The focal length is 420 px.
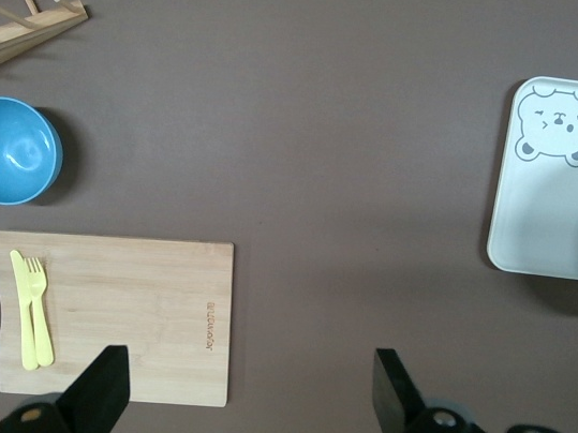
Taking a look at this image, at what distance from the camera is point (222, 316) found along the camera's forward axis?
58.2 centimetres

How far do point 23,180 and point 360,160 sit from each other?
1.512 ft

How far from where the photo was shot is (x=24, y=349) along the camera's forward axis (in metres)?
0.574

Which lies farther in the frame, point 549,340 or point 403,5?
point 549,340

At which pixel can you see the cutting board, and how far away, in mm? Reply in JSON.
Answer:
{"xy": [135, 307], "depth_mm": 578}

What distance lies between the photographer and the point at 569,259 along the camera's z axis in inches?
23.31

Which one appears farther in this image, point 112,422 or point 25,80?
point 25,80

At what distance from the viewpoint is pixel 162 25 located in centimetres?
55.0

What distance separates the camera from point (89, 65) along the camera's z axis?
0.553m

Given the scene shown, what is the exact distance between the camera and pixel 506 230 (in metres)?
0.586

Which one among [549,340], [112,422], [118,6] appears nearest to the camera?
[112,422]

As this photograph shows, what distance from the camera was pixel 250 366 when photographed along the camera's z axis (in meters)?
0.603

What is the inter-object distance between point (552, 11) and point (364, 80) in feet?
0.879

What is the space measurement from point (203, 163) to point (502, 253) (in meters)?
0.436

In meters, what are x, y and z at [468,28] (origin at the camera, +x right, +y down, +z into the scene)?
(0.241, -0.253, 0.560)

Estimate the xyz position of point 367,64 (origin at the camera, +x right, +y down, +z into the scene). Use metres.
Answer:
(0.105, -0.205, 0.562)

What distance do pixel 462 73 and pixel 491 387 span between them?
0.452 m

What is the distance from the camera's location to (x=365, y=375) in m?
0.608
